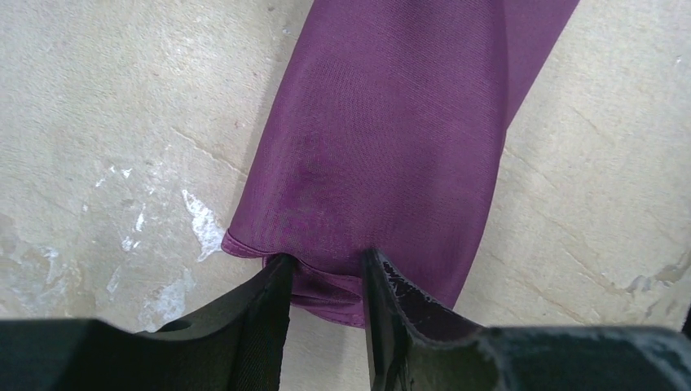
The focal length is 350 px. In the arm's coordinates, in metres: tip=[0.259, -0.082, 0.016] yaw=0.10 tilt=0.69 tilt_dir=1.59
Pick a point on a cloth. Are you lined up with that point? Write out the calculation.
Cloth: pixel (411, 72)
Going straight down, the gripper lands at: (332, 257)
Offset right in the image ≈ 0.032 m
Offset up in the image ≈ 0.075 m
Image right, in the arm's axes = (cos(yaw), sin(yaw)) = (cos(0.10), sin(0.10)) = (0.995, 0.100)
Image up, in the arm's axes = (-sin(yaw), cos(yaw)) = (-0.100, 0.995)
Move = offset right × image right + offset up × image up = 0.032 × (0.995, 0.100) + 0.075 × (-0.100, 0.995) = (0.024, 0.078) m
Target = tip + move = (0.259, -0.082) + (0.024, 0.078) = (0.283, -0.004) m
Distance to move = √(0.024² + 0.078²) = 0.082 m
Lined up (within 0.02 m)? 0.082 ≥ 0.02, so no
